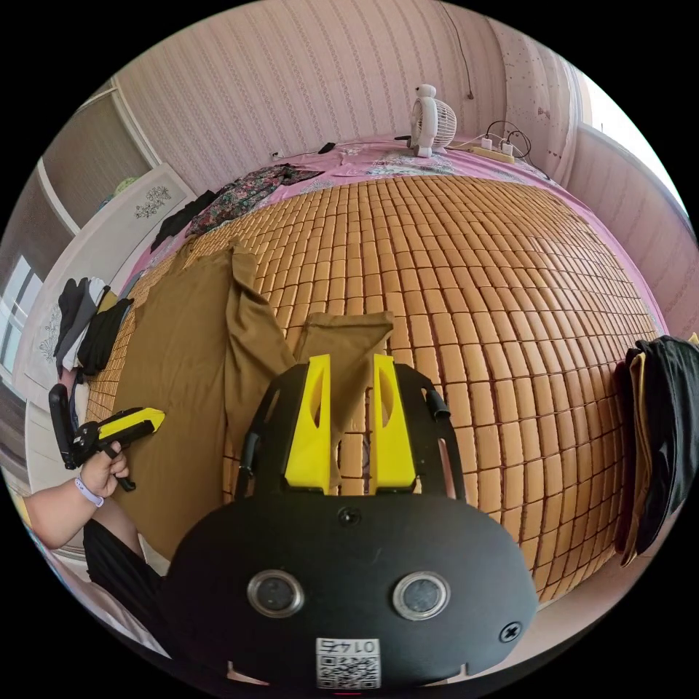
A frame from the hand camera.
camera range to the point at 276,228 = 0.40 metres.
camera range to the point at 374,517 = 0.04 metres.
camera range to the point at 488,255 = 0.24 metres.
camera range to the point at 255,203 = 0.54 metres.
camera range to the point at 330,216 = 0.37 metres.
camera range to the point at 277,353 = 0.23 metres.
